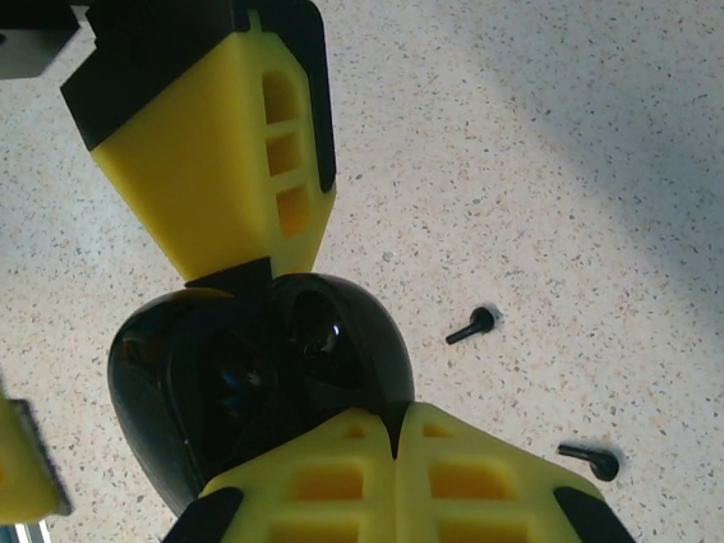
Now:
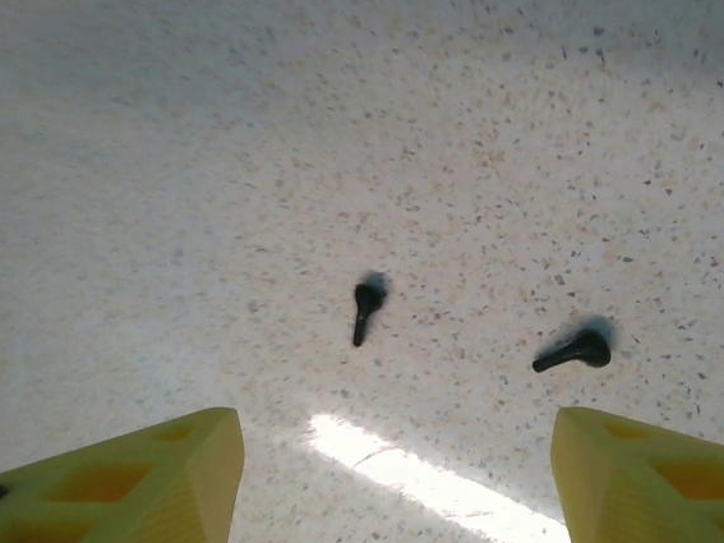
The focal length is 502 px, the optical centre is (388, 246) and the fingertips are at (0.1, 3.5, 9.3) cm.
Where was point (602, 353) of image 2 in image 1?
[610, 471]
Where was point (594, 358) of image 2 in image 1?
[604, 471]
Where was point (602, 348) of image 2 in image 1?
[612, 469]
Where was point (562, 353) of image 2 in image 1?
[581, 451]
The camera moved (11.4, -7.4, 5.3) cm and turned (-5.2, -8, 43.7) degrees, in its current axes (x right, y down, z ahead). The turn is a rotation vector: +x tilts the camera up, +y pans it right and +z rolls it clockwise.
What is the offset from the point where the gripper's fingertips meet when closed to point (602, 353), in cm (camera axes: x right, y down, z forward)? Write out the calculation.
Same point in image 1: (610, 471)
Lens distortion: small
Corrected for the turn = (610, 471) rotated by (5.2, 8, -43.7) degrees = (776, 186)
Disparity in x = 776 - 602 = 174 px
Pixels from centre = 776 - 388 = 388 px
Depth = (focal length * move right - pixels from centre * move ahead) / disparity = (502 * 11.4 - 388 * 5.3) / 174 = (5722.8 - 2056.4) / 174 = 3666.4 / 174 = 21.1 cm
Right of the camera = (x - centre x) * depth / focal length = (602 - 388) * 21.1 / 502 = 9.0 cm
Down from the camera = (y - centre y) * depth / focal length = (353 - 246) * 21.1 / 502 = 4.5 cm
Offset = (right, down, depth) - fingertips = (9.0, 4.5, 21.1) - (0.1, 3.5, 9.3) = (8.9, 1.0, 11.8) cm
Between the fingers? no
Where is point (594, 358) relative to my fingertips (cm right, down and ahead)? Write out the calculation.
Same point in image 1: (604, 471)
Lens distortion: small
Corrected for the turn = (604, 471) rotated by (5.2, 8, -43.7) degrees = (771, 191)
Disparity in x = 771 - 594 = 177 px
Pixels from centre = 771 - 388 = 383 px
Depth = (focal length * move right - pixels from centre * move ahead) / disparity = (502 * 11.4 - 383 * 5.3) / 177 = (5722.8 - 2029.9) / 177 = 3692.9 / 177 = 20.9 cm
Right of the camera = (x - centre x) * depth / focal length = (594 - 388) * 20.9 / 502 = 8.6 cm
Down from the camera = (y - centre y) * depth / focal length = (358 - 246) * 20.9 / 502 = 4.7 cm
Offset = (right, down, depth) - fingertips = (8.6, 4.7, 20.9) - (0.1, 3.5, 9.3) = (8.5, 1.2, 11.6) cm
Between the fingers? no
